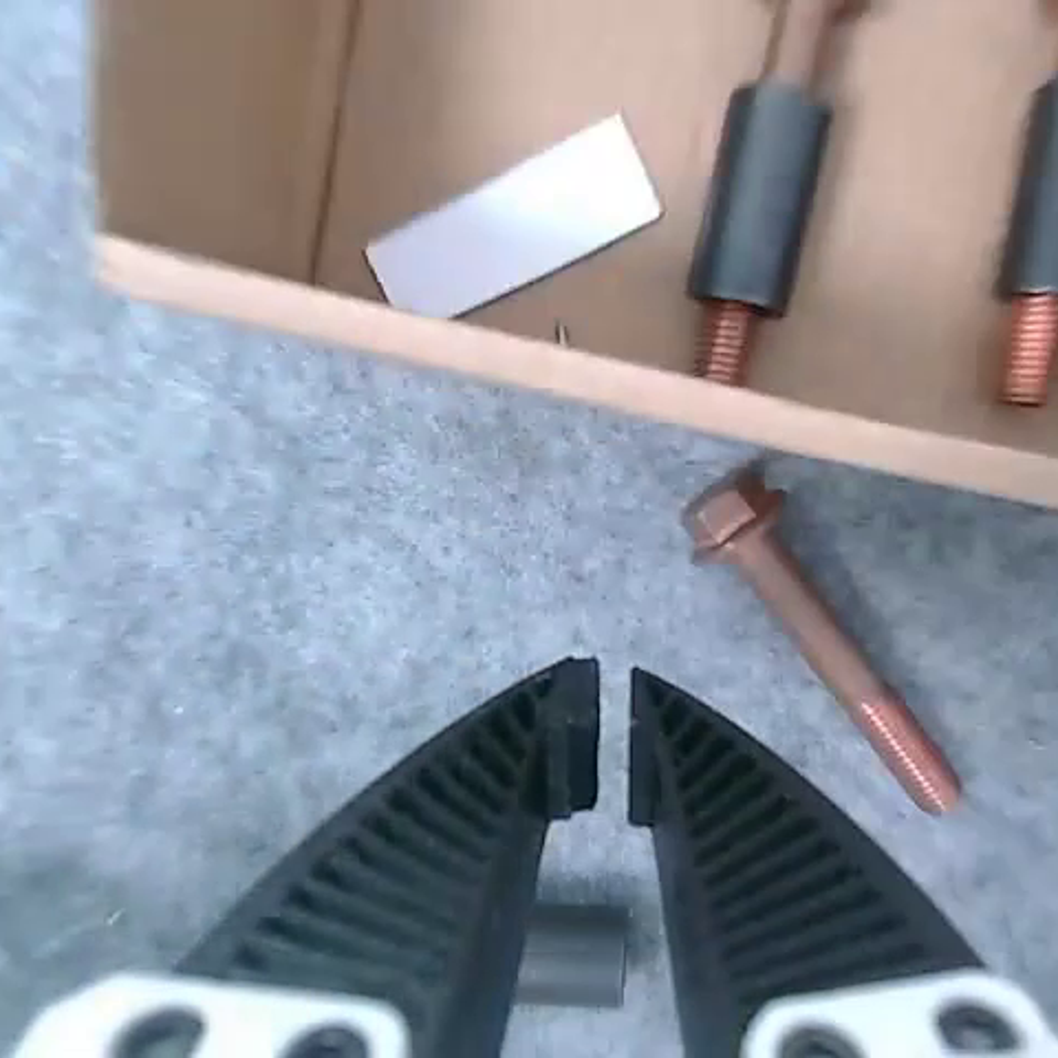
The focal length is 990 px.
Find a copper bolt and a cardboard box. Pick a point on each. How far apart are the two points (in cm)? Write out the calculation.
Copper bolt: at (730, 519), depth ≈ 17.1 cm
Cardboard box: at (274, 131), depth ≈ 15.4 cm
Gap across the image ≈ 9.3 cm
Depth gap = 17.1 - 15.4 = 1.7 cm
Straight-line distance = √(gap across the image² + depth gap²) = √(9.3² + 1.7²) = 9.5 cm
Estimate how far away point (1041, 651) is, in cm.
19.0
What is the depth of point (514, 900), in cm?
10.1
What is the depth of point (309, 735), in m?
0.189
